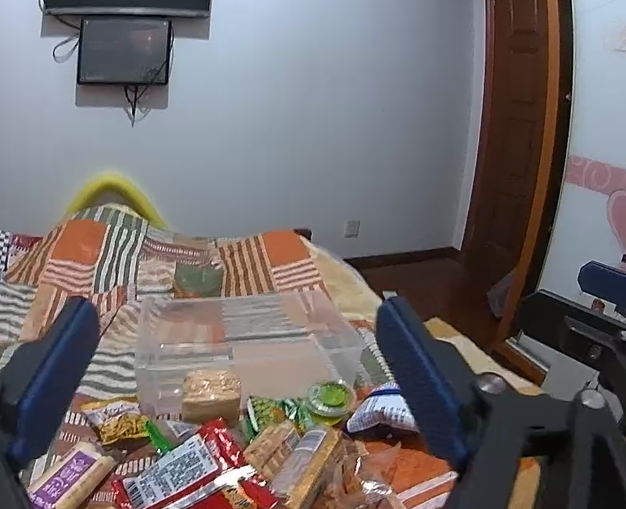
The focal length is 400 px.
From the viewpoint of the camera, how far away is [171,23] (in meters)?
1.41

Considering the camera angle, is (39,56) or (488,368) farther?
(39,56)

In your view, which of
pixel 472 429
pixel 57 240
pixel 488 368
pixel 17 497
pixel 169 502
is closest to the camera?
pixel 17 497

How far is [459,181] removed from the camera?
8.043 ft

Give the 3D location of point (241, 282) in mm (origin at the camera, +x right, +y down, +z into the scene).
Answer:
(-158, 63, 879)

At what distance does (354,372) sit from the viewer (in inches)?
17.93

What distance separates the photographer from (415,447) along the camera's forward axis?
1.197ft

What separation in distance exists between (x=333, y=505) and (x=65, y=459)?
242 millimetres

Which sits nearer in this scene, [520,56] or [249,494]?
[249,494]

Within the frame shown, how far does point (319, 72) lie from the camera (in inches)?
70.37

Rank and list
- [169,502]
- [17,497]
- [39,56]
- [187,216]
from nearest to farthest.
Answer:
[17,497] < [169,502] < [39,56] < [187,216]

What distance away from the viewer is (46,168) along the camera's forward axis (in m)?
1.41

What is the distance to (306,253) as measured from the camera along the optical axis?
3.164 feet

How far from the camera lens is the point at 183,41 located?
146.9 cm

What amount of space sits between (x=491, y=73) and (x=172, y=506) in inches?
99.92

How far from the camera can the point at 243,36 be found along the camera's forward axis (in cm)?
157.2

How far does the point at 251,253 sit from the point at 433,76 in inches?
67.78

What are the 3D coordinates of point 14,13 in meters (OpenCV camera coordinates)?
(-1.223, -0.985, 1.084)

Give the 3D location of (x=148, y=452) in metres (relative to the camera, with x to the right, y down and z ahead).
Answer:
(-0.152, 0.204, 0.339)

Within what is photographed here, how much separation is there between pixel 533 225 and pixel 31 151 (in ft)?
6.74

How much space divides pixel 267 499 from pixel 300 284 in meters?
0.63

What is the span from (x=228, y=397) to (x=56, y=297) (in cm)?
53.3
